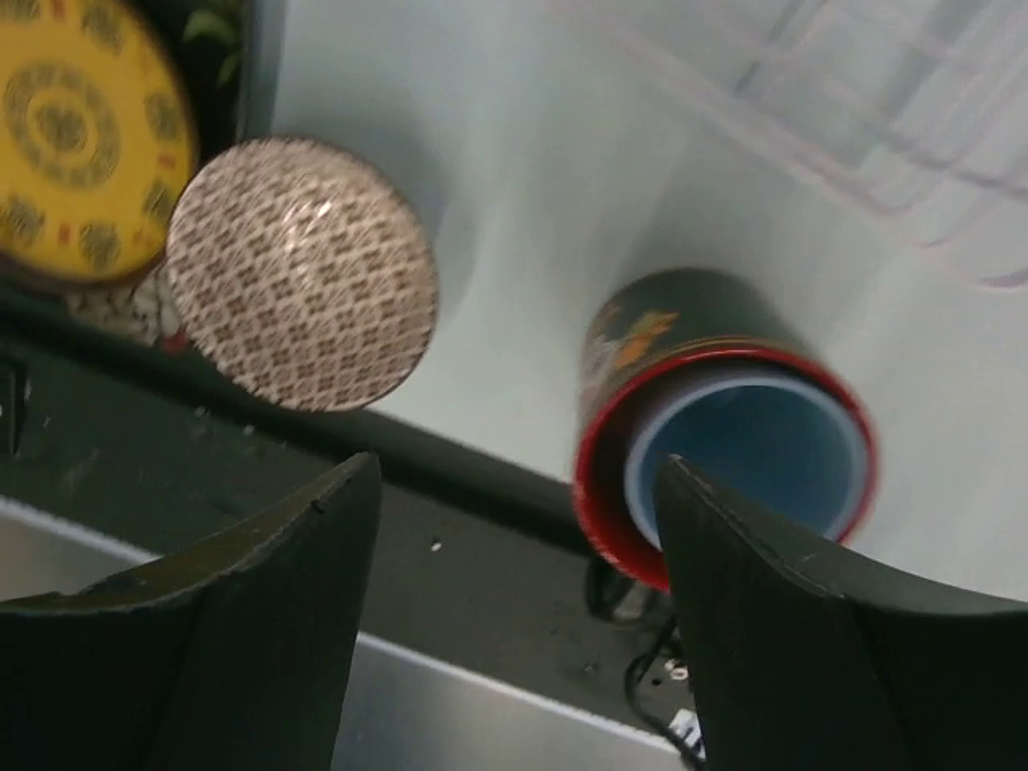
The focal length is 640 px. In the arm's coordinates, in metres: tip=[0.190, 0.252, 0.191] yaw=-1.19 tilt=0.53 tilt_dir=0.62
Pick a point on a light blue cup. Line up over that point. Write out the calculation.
Light blue cup: pixel (762, 429)
Going straight down, the gripper lands at: (562, 282)
Offset right in the picture ≈ 0.087 m
Offset up in the picture ≈ -0.046 m
Picture right, in the arm's axes = (cos(yaw), sin(yaw)) = (cos(-1.19), sin(-1.19)) = (0.372, -0.928)
Picture up, in the arm's axes = (-sin(yaw), cos(yaw)) = (0.928, 0.372)
Move = offset right × picture right + offset up × picture up = 0.087 × (0.372, -0.928) + (-0.046) × (0.928, 0.372) = (-0.010, -0.098) m
New position = tip + move = (0.190, 0.252) + (-0.010, -0.098) = (0.180, 0.154) m
Distance to move = √((-0.010)² + (-0.098)²) = 0.099 m
Lined up to begin with (within 0.02 m)? 0.099 ≥ 0.02, so no
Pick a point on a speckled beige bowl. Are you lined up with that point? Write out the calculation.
Speckled beige bowl: pixel (259, 261)
Going straight down, the gripper lands at: (562, 282)
Offset right in the picture ≈ -0.121 m
Offset up in the picture ≈ 0.020 m
Picture right, in the arm's axes = (cos(yaw), sin(yaw)) = (cos(-1.19), sin(-1.19)) = (0.372, -0.928)
Picture up, in the arm's axes = (-sin(yaw), cos(yaw)) = (0.928, 0.372)
Move = offset right × picture right + offset up × picture up = -0.121 × (0.372, -0.928) + 0.020 × (0.928, 0.372) = (-0.026, 0.120) m
New position = tip + move = (0.190, 0.252) + (-0.026, 0.120) = (0.164, 0.372) m
Distance to move = √((-0.026)² + 0.120²) = 0.123 m
Lined up (within 0.02 m)? 0.123 ≥ 0.02, so no
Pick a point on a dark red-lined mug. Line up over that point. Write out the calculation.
Dark red-lined mug: pixel (697, 376)
Going straight down, the gripper lands at: (562, 282)
Offset right in the picture ≈ 0.051 m
Offset up in the picture ≈ -0.003 m
Picture right, in the arm's axes = (cos(yaw), sin(yaw)) = (cos(-1.19), sin(-1.19)) = (0.372, -0.928)
Picture up, in the arm's axes = (-sin(yaw), cos(yaw)) = (0.928, 0.372)
Move = offset right × picture right + offset up × picture up = 0.051 × (0.372, -0.928) + (-0.003) × (0.928, 0.372) = (0.016, -0.048) m
New position = tip + move = (0.190, 0.252) + (0.016, -0.048) = (0.206, 0.204) m
Distance to move = √(0.016² + (-0.048)²) = 0.051 m
Lined up to begin with (within 0.02 m)? 0.051 ≥ 0.02, so no
